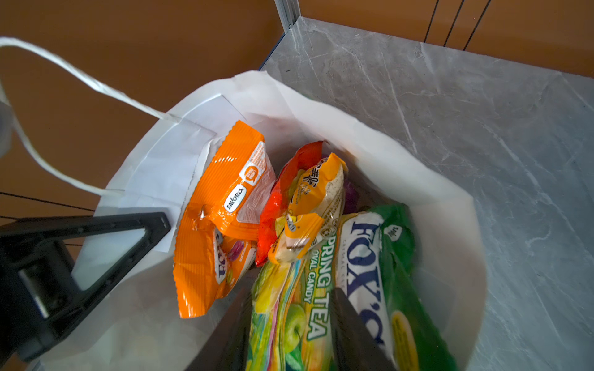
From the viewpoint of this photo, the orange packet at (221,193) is 0.152 meters away.
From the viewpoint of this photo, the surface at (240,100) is 0.147 meters away.
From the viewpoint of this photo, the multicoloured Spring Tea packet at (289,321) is 0.125 meters away.
